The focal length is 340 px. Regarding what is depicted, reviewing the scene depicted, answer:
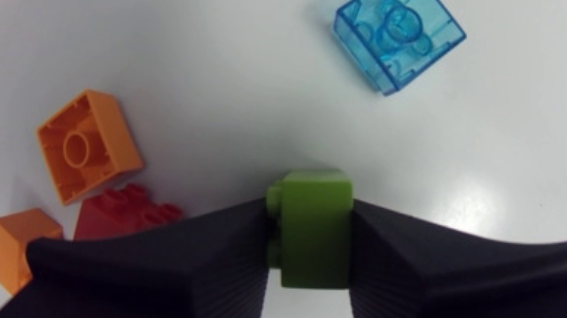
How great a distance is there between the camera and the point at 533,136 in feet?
0.369

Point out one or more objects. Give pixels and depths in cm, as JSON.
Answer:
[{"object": "lime-green plastic brick", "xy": [312, 199], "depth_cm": 9.1}, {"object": "translucent blue plastic brick", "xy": [399, 27], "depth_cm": 9.7}]

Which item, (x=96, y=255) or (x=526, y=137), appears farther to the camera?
(x=526, y=137)

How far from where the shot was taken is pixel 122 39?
12.2 centimetres

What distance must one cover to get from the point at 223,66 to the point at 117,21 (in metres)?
0.055

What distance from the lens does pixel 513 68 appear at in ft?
0.365

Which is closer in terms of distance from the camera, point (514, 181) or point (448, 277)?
point (448, 277)

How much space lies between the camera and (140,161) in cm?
11.9

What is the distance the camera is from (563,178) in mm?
112

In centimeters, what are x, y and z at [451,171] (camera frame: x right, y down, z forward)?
(6.3, 0.6, 11.6)

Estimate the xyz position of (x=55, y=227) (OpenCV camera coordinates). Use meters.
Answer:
(-0.105, 0.035, 0.127)

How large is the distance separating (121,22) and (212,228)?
0.103 metres

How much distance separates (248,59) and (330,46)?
31 mm

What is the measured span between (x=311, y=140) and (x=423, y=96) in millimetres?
45

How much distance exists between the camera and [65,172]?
10.9 cm

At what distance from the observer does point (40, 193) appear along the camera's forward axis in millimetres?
130

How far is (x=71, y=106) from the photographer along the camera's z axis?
4.04 inches
